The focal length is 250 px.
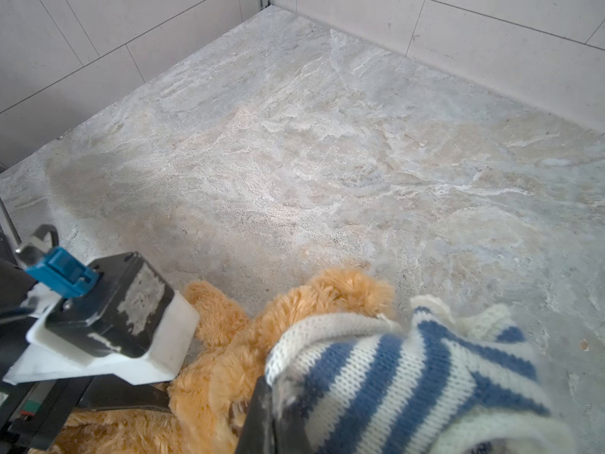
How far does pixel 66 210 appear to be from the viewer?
0.360 meters

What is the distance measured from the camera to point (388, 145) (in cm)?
43.2

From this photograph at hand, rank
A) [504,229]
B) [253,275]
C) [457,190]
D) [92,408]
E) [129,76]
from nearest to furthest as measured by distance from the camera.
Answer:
[92,408] → [253,275] → [504,229] → [457,190] → [129,76]

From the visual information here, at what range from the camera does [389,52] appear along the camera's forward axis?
55.5cm

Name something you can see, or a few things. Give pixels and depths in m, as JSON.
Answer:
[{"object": "blue-and-white striped shirt", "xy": [407, 373], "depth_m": 0.100}]

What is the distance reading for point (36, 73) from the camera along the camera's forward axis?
42.9cm

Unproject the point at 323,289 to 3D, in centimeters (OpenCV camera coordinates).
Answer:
(1.2, 3.7, 15.9)

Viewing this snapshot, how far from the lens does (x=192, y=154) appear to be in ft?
1.380

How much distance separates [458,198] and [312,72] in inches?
13.58

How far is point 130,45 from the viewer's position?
52.4 centimetres

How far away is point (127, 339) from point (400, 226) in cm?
33.8

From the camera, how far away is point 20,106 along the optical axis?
429 millimetres

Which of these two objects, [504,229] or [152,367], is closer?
[152,367]

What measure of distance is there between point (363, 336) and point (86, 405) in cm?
14.5

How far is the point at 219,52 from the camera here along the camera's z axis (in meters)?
0.570

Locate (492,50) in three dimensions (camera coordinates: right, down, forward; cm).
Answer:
(30.4, -26.8, 49.0)

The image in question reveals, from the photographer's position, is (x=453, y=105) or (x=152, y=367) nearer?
(x=152, y=367)

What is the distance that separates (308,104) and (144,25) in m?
0.402
